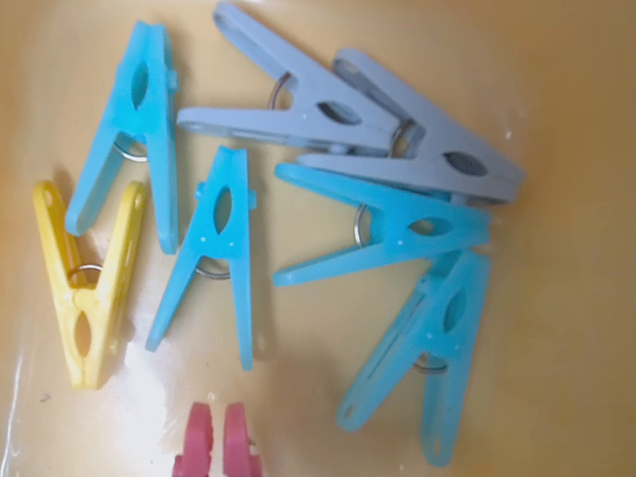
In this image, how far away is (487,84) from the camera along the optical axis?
0.126 meters

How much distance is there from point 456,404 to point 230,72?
0.341 feet

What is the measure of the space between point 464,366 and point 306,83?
3.15 inches

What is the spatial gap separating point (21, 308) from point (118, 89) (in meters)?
0.066

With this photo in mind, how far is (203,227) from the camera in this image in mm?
105

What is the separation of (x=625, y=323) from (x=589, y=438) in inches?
0.91

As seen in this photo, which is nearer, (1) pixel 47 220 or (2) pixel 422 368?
(1) pixel 47 220

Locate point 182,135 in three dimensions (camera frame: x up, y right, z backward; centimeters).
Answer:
(2.7, -3.8, -11.2)

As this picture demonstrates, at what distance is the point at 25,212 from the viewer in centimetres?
10.4

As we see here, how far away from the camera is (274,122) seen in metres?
0.108

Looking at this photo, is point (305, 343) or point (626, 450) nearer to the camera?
point (626, 450)

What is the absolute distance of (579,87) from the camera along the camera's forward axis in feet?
0.371

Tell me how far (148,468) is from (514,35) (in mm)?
146

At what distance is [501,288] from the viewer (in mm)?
128

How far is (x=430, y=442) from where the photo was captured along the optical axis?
0.127m

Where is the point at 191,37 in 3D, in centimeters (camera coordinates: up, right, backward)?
(5.1, -3.5, -11.2)

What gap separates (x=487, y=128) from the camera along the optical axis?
0.128 meters

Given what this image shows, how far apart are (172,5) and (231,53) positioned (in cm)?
2.0

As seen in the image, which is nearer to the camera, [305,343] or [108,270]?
[108,270]

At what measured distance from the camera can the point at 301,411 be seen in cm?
12.2

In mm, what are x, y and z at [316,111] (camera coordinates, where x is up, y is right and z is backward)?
(30, -2, -110)
